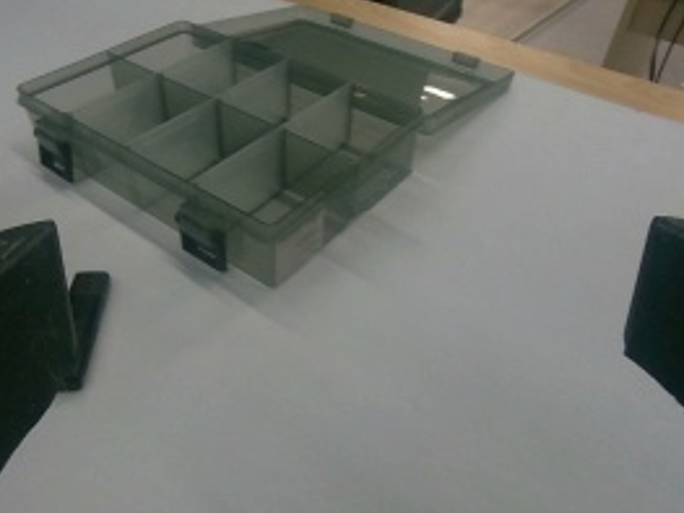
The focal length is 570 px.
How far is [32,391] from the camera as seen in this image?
2.84 inches

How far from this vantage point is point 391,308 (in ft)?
0.859

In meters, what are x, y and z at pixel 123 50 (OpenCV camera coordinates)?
(-0.138, -0.130, 0.348)

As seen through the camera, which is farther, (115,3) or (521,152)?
(115,3)

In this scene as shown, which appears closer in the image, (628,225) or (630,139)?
(628,225)

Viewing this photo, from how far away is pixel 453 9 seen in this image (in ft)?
6.830

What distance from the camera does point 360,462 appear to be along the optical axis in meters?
0.207

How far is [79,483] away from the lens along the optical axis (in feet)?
0.634

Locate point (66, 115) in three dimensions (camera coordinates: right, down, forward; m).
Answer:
(-0.145, -0.074, 0.287)

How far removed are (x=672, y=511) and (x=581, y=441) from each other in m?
0.034

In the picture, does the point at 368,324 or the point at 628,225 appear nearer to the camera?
the point at 368,324

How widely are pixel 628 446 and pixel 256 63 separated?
11.69 inches

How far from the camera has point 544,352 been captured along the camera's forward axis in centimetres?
24.8

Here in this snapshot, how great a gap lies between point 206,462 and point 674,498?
166 millimetres

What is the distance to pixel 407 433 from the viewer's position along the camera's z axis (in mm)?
216

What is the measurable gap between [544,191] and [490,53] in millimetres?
226

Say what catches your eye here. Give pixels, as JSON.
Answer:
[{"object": "bar", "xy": [87, 321]}]

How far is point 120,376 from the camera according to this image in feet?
0.739
